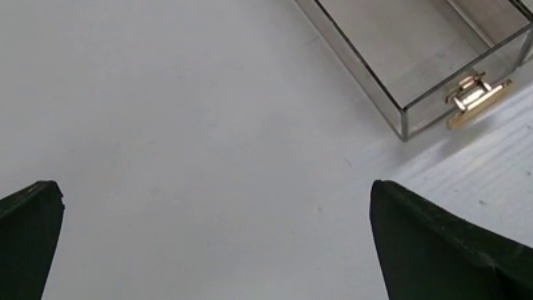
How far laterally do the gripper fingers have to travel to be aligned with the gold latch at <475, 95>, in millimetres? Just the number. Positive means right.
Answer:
135
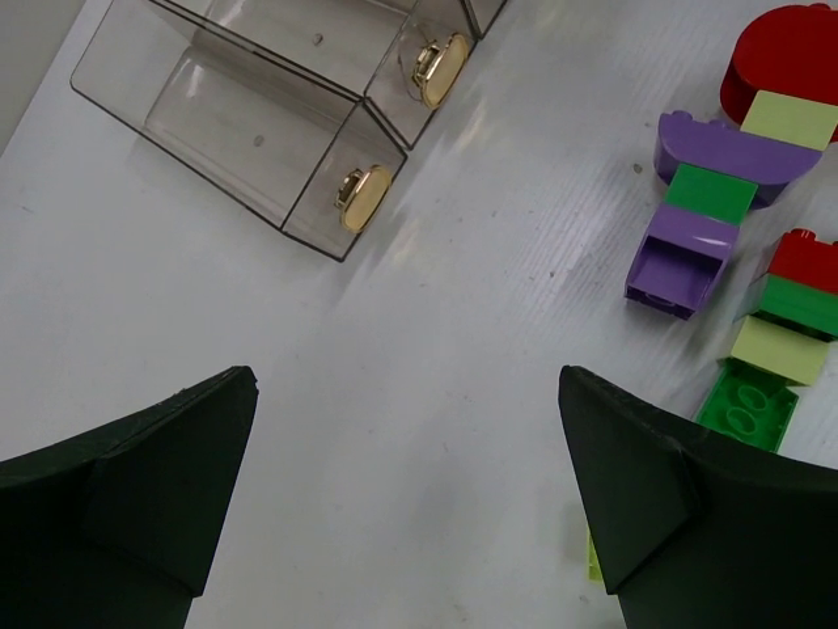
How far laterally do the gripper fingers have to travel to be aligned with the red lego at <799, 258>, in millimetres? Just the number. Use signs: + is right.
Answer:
163
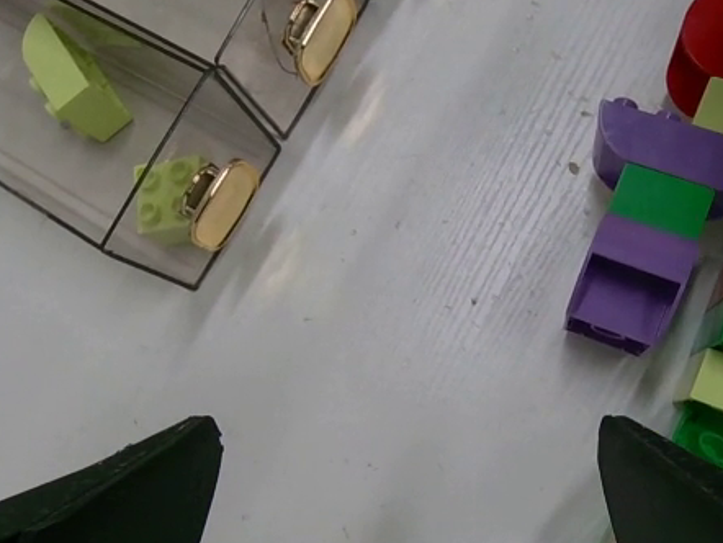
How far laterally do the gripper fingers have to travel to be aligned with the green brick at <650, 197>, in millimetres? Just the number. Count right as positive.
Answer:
82
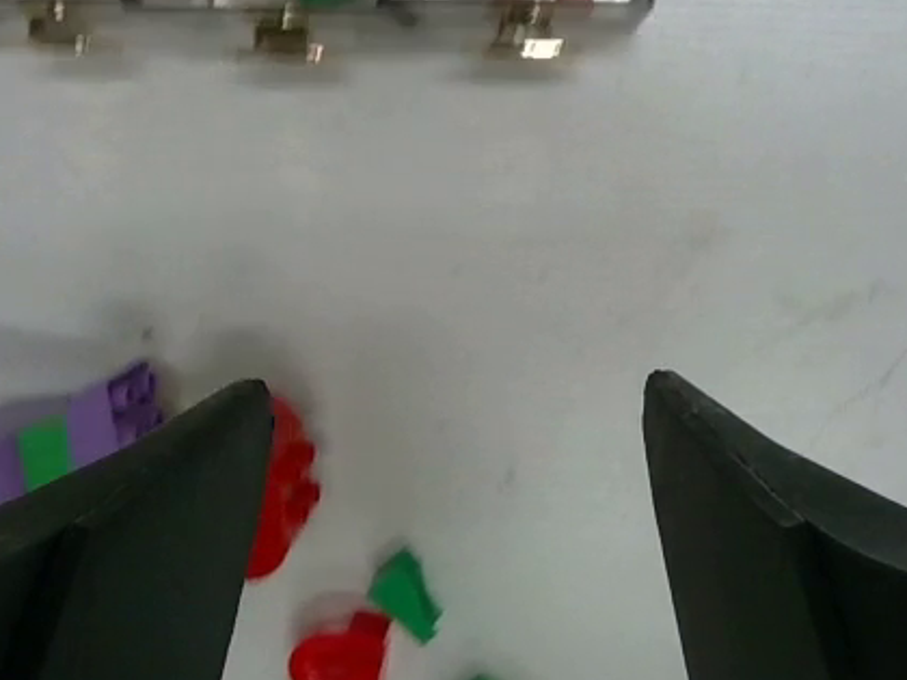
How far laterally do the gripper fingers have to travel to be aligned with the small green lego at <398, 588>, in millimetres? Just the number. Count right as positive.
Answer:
-29
